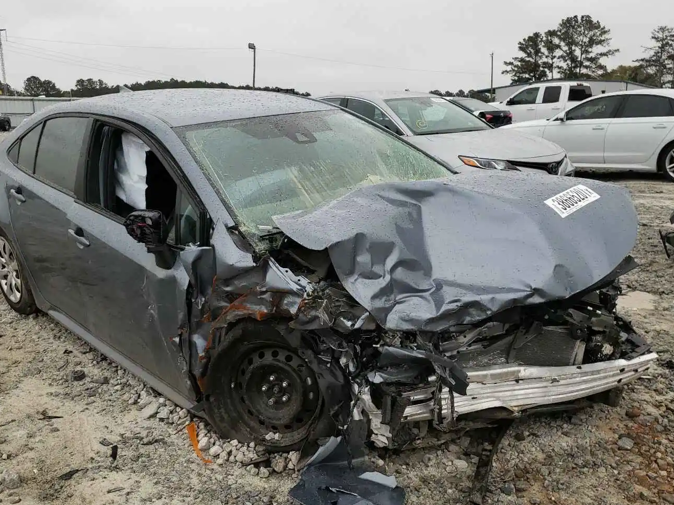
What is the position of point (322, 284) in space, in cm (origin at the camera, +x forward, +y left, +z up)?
(266, 6, -14)

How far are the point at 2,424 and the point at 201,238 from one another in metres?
1.64

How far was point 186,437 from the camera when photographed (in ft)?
10.6

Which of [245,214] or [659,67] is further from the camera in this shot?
[659,67]

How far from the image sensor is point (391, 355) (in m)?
2.44

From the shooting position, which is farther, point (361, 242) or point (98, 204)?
point (98, 204)

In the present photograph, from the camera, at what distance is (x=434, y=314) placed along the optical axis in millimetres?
2399

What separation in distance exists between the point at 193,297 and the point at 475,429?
1485 millimetres

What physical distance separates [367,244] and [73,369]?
245cm

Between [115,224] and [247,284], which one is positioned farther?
[115,224]

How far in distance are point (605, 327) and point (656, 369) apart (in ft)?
3.75

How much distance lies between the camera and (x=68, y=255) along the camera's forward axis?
3.69 metres

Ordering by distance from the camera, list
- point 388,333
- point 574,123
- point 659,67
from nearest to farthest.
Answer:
point 388,333 → point 574,123 → point 659,67

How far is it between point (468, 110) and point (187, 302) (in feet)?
21.8

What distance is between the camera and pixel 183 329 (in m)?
2.98

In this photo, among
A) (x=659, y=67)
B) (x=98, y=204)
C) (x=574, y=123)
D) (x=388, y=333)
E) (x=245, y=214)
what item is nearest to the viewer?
(x=388, y=333)

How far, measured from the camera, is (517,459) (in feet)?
9.47

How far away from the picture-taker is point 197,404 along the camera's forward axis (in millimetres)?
3055

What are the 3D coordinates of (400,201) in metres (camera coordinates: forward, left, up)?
(2.91, -0.29, 0.24)

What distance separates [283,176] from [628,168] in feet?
28.7

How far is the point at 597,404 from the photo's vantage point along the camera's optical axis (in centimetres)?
326

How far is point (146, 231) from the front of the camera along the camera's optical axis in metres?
2.88

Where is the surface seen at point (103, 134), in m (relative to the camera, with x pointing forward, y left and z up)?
(3.59, 1.33, 0.67)
